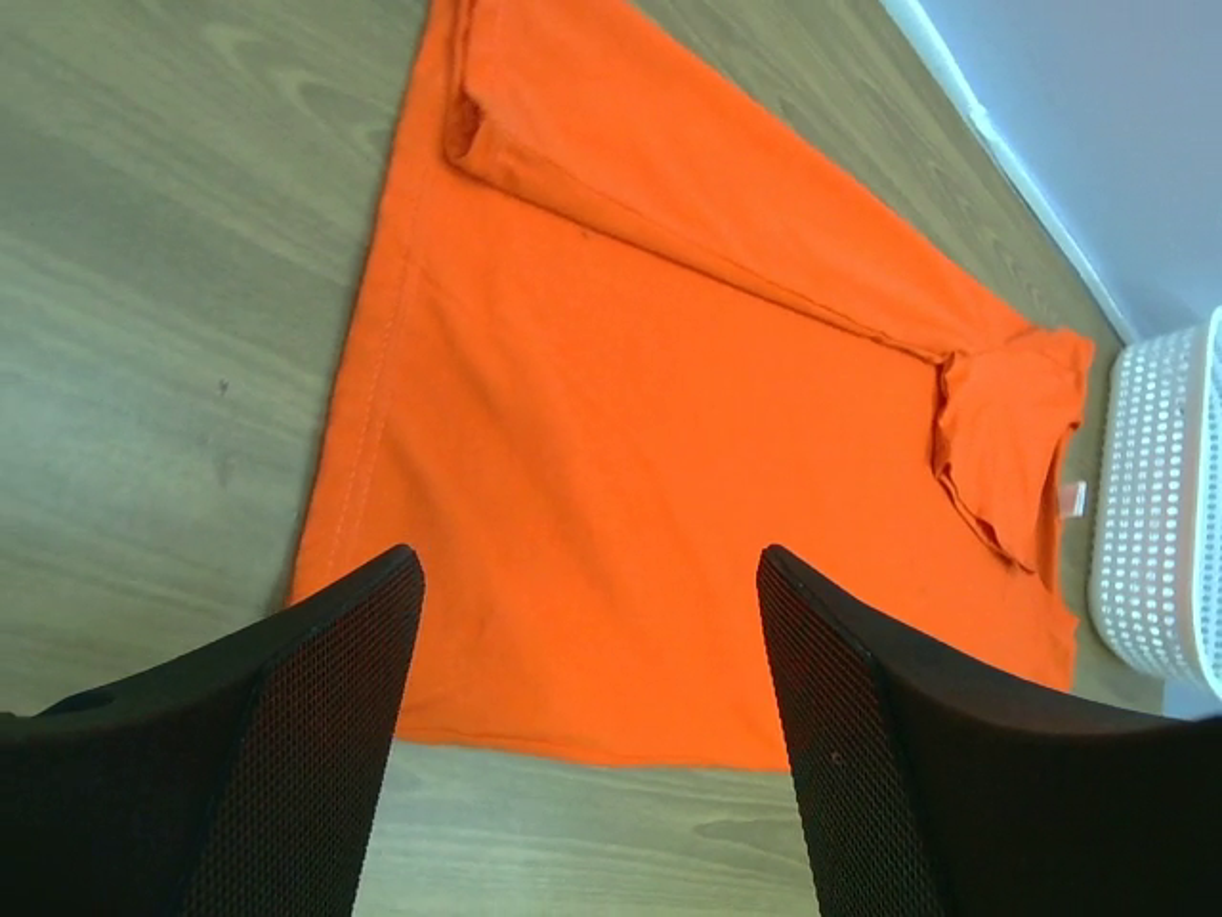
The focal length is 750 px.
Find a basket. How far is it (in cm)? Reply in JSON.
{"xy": [1156, 572], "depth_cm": 61.7}
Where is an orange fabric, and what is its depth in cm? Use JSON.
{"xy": [617, 381], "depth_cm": 33.2}
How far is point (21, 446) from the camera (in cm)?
20.0
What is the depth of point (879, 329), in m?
0.45
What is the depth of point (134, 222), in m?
0.22
